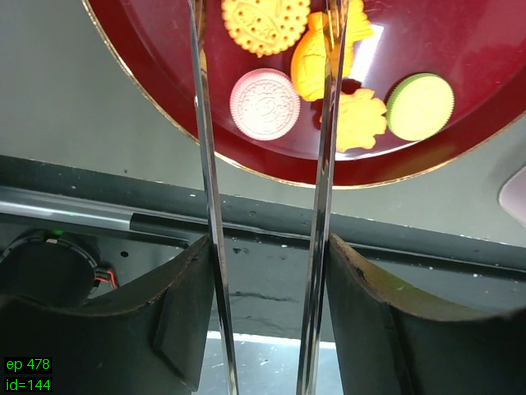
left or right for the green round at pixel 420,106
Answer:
right
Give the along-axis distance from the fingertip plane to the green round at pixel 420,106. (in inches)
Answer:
4.0 in
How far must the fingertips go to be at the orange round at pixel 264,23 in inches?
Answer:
4.6 in
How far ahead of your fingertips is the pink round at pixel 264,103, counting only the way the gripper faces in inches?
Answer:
3.7 in
